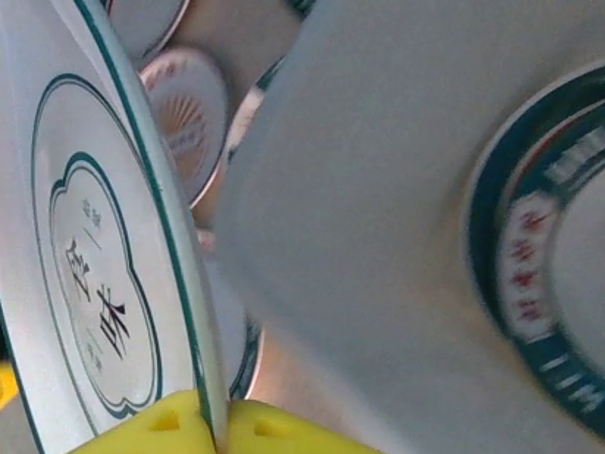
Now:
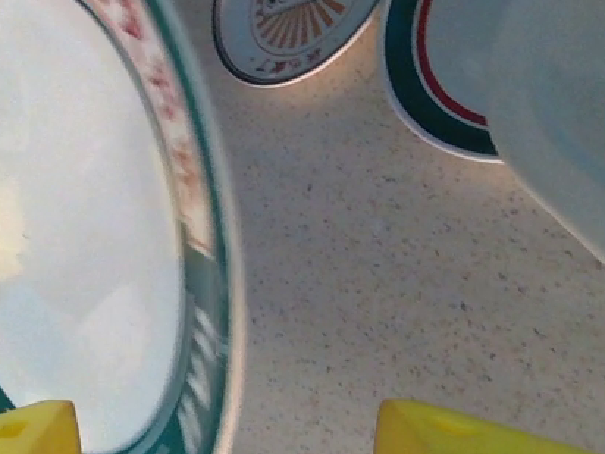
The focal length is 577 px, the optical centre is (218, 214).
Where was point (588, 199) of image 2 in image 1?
[262, 336]
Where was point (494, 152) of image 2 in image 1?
hidden
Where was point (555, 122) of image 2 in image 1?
[249, 290]
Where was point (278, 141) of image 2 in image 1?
hidden
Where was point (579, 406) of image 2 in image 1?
hidden
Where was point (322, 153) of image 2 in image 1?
hidden
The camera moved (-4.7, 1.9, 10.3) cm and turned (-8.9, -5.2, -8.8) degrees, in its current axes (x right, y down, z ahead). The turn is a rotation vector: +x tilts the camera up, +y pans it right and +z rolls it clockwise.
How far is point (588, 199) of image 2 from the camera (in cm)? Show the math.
Same point in image 1: (262, 336)
Lens distortion: small
Corrected for the turn = (262, 336) rotated by (8.9, 5.2, 8.8) degrees = (301, 255)
Parallax in x = 301 - 588 = -287 px
Pixels from centre = 301 - 218 = 83 px
Depth = (focal length * move right - pixels from centre * move ahead) / parallax = (577 * (-4.7) - 83 * 10.3) / (-287) = (-2711.9 - 854.9) / (-287) = -3566.8 / (-287) = 12.4 cm
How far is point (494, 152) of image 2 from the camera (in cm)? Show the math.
Same point in image 1: hidden, so can't triangulate
Depth ~ 30.1 cm
